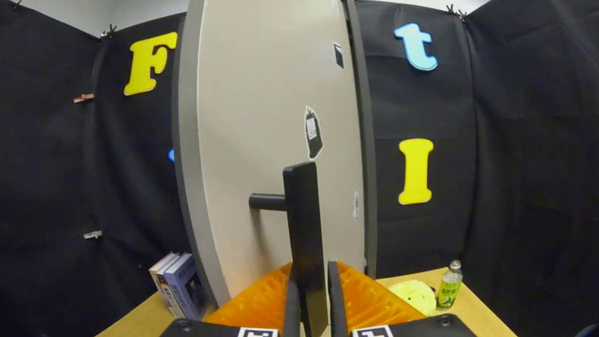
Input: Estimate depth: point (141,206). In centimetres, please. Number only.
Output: 81.2
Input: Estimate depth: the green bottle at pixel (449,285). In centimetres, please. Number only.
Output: 57.0
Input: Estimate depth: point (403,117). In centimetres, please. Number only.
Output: 102.4
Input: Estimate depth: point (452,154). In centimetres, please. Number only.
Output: 104.9
